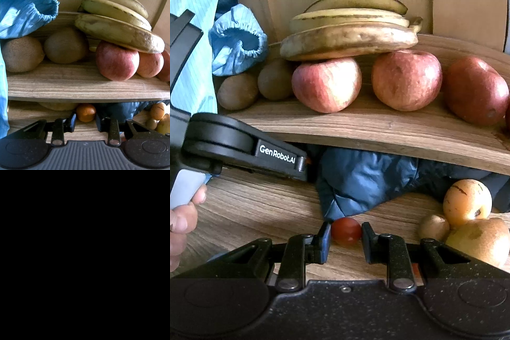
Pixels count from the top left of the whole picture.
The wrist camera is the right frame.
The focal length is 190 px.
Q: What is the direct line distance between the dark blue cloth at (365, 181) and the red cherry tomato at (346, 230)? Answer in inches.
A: It's about 2.1 inches.
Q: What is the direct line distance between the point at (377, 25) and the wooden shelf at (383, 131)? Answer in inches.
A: It's about 3.5 inches.
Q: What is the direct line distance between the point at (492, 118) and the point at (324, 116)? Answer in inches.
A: It's about 6.2 inches.
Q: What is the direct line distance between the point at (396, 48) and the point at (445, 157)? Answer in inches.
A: It's about 3.8 inches.
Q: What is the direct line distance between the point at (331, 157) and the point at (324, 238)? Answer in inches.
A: It's about 3.4 inches.
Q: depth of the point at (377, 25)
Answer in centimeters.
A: About 11.6 centimeters from the camera.
